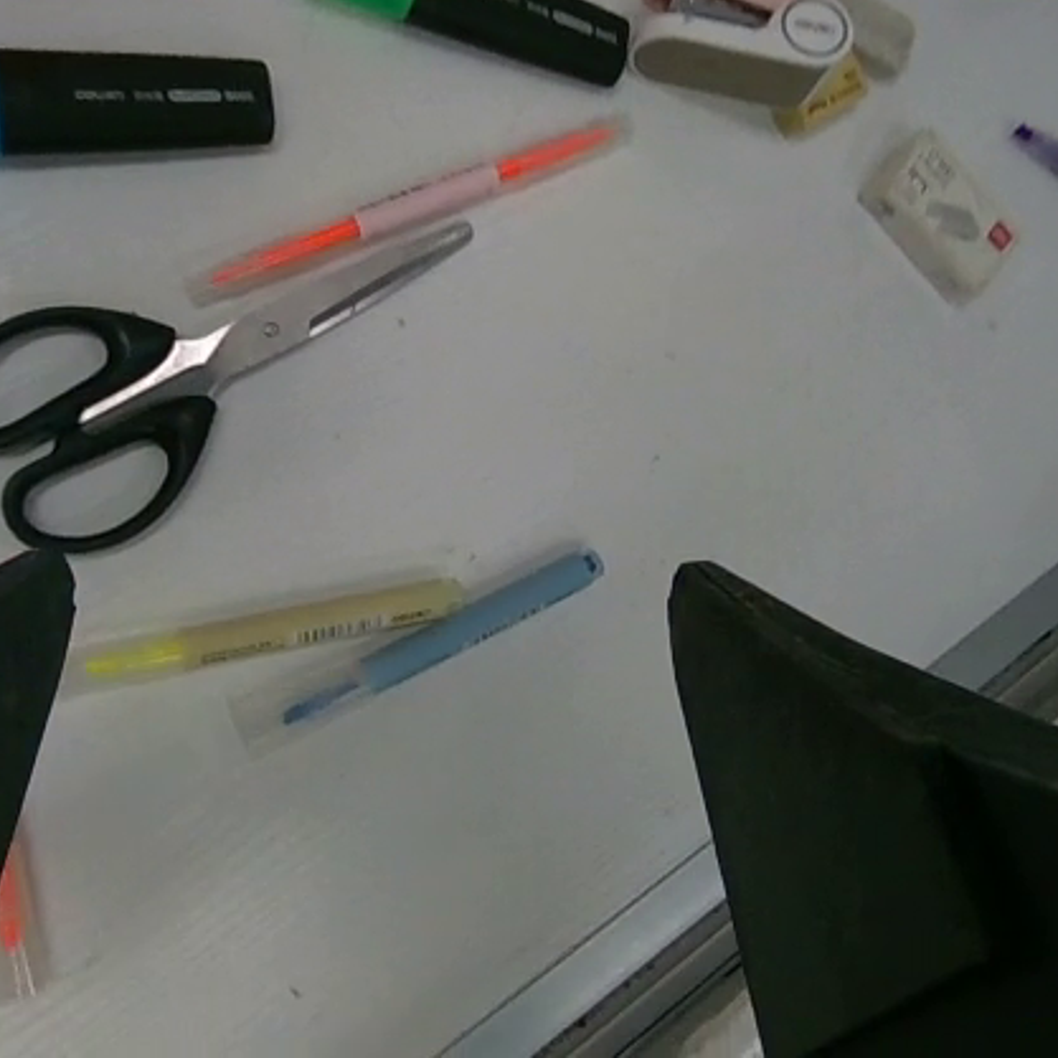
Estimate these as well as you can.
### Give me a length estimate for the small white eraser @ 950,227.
Around 5.6cm

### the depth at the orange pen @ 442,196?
Around 29.5cm

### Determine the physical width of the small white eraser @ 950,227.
Around 3.3cm

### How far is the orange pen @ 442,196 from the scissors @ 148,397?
Around 10.5cm

